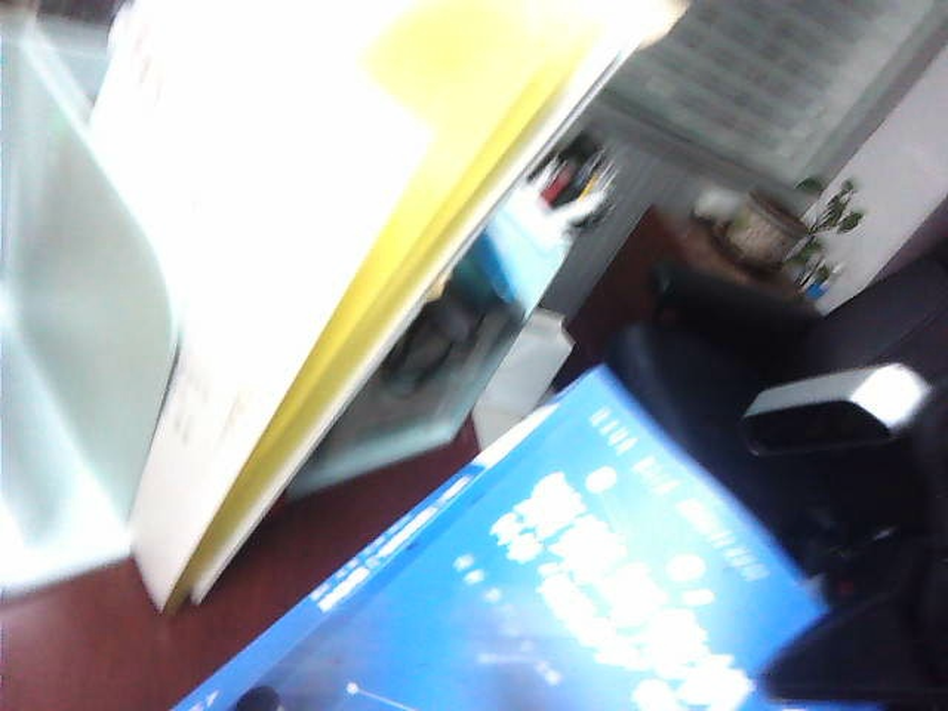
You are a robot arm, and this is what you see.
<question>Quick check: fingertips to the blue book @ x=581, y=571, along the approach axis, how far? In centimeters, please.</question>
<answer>11.8 centimeters forward.</answer>
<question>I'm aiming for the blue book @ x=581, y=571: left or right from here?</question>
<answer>I'm going with right.</answer>
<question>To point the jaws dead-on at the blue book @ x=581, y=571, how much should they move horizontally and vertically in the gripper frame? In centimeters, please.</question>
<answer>The gripper should go 4.4 centimeters right and 11.4 centimeters down.</answer>
